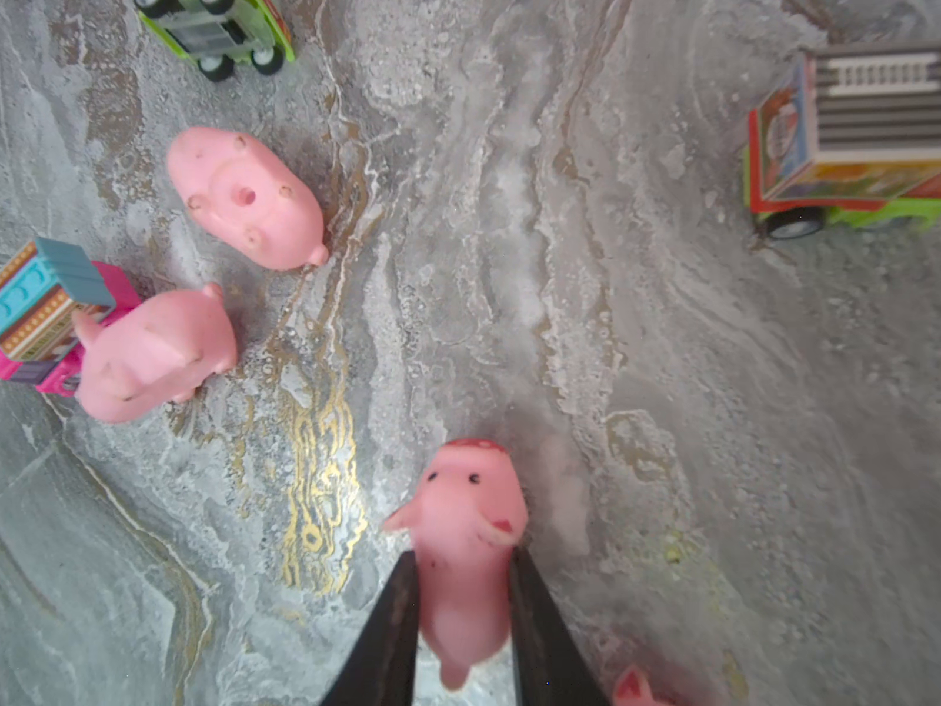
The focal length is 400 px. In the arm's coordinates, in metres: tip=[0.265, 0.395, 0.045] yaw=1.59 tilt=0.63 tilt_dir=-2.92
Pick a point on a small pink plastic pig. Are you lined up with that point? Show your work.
Small pink plastic pig: at (252, 204)
Going straight down, the gripper lands at: (461, 572)
Offset right in the picture ≈ -0.065 m
Offset up in the picture ≈ 0.093 m
Picture right, in the arm's axes = (cos(yaw), sin(yaw)) = (cos(1.59), sin(1.59)) = (-0.019, 1.000)
Picture up, in the arm's axes = (-sin(yaw), cos(yaw)) = (-1.000, -0.019)
Move = offset right × picture right + offset up × picture up = -0.065 × (-0.019, 1.000) + 0.093 × (-1.000, -0.019) = (-0.092, -0.067) m
New position = tip + move = (0.265, 0.395) + (-0.092, -0.067) = (0.173, 0.328) m
Distance to move = √((-0.092)² + (-0.067)²) = 0.114 m
Lined up (within 0.02 m)? 0.114 ≥ 0.02, so no
